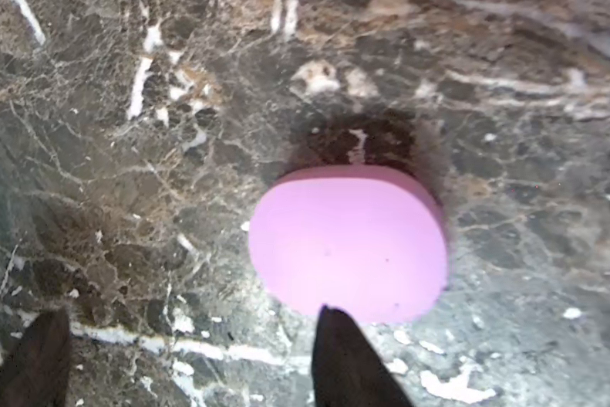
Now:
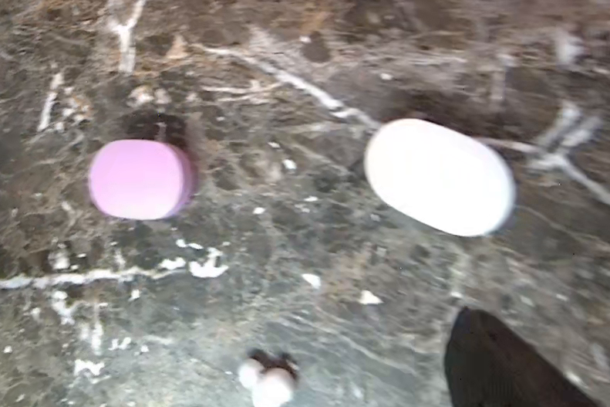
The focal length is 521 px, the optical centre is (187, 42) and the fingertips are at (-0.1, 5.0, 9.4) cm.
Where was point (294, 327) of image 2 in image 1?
out of view
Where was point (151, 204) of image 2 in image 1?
[378, 289]
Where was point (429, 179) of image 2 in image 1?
out of view
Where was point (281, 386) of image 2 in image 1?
out of view
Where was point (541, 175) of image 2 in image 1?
out of view
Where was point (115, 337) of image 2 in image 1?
out of view
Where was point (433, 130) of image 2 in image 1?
out of view
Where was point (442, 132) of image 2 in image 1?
out of view
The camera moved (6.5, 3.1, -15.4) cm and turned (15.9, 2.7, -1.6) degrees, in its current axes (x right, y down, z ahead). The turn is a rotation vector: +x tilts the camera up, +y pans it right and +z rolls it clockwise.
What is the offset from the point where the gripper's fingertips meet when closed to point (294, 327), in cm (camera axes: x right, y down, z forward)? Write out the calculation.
Same point in image 1: out of view, so can't triangulate
Depth ≈ 26.6 cm
Right of the camera ≈ 5.5 cm
Down from the camera ≈ 13.6 cm
Offset = (right, down, depth) - fingertips = (5.5, 13.6, 26.6) - (-0.1, 5.0, 9.4) = (5.6, 8.6, 17.2) cm
Between the fingers? no
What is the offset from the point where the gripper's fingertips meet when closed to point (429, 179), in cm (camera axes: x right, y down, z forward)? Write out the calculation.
Same point in image 1: out of view, so can't triangulate
Depth ≈ 23.2 cm
Right of the camera ≈ 10.8 cm
Down from the camera ≈ 5.7 cm
Offset = (right, down, depth) - fingertips = (10.8, 5.7, 23.2) - (-0.1, 5.0, 9.4) = (10.9, 0.7, 13.8) cm
Between the fingers? no
